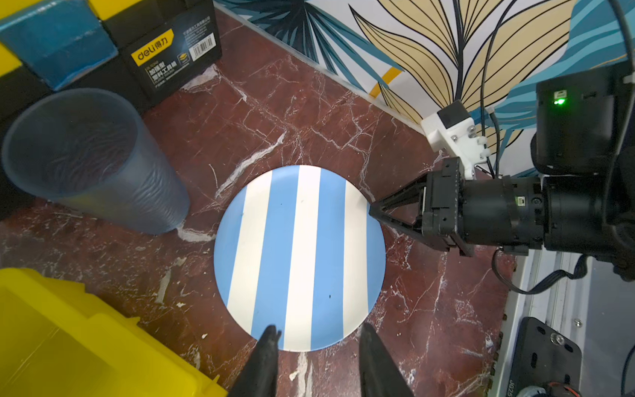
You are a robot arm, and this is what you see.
**Question:** How much distance separates the camera from pixel (152, 320)?
Options: 269 mm | 738 mm | 446 mm
**Answer:** 269 mm

**Question:** How far is pixel (393, 63) from where the picture was taken?
Options: 114 mm | 61 mm | 213 mm | 398 mm
**Answer:** 398 mm

**Question:** From the camera's viewpoint, is pixel (506, 186) closer in than pixel (585, 135)?
Options: No | Yes
**Answer:** No

